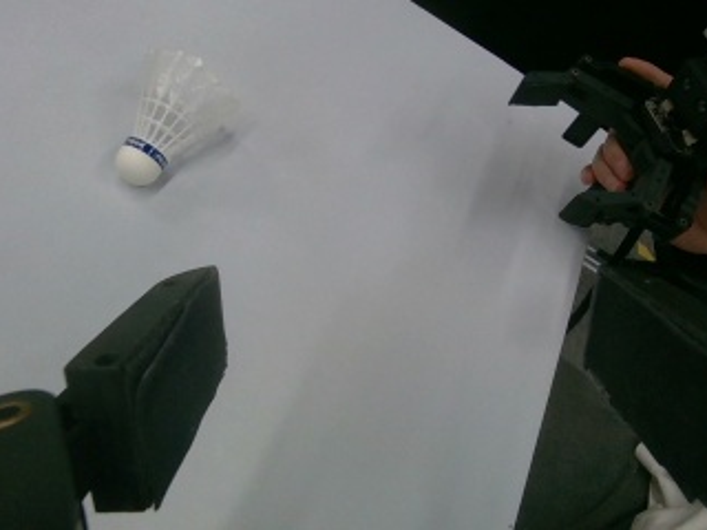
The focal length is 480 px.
How wide is the white shuttlecock at <186, 102> from the gripper's point of view (metres)? Return JSON.
=> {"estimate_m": 0.045}
From the image, estimate how long the white shuttlecock at <186, 102> really is. Give it in metres. Return JSON.
=> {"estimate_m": 0.069}
How far from the camera would you say the white shuttlecock at <186, 102> is (metres)? Return JSON.
=> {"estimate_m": 0.285}
